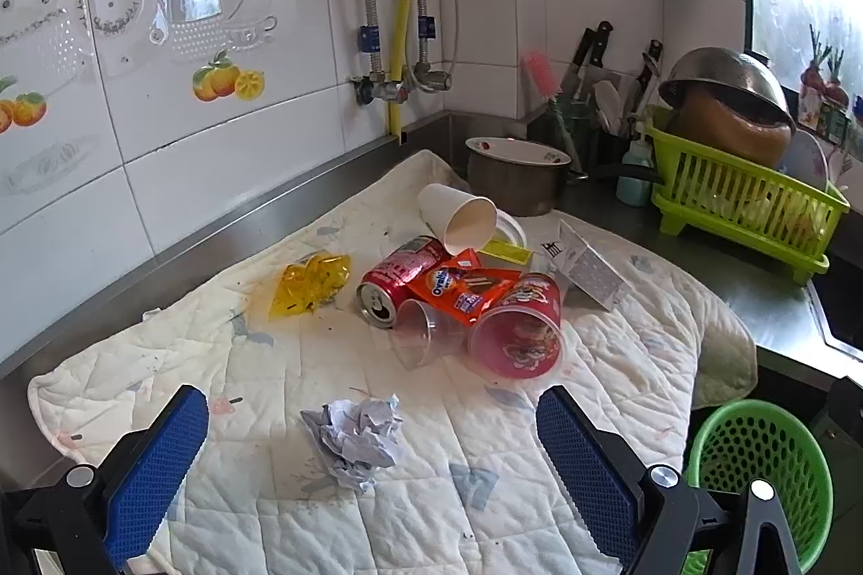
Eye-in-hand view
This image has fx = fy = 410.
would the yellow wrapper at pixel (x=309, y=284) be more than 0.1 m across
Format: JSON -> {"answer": false}
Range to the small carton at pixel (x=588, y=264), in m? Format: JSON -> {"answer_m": 0.384}
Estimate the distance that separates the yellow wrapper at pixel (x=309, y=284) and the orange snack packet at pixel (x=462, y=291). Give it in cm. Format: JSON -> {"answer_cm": 17.1}
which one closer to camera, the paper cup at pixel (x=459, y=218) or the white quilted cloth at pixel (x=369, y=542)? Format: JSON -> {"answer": "white quilted cloth"}
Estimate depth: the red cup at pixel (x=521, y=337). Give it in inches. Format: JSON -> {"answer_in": 16.4}
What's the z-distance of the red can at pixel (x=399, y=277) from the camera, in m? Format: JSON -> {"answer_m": 0.417}
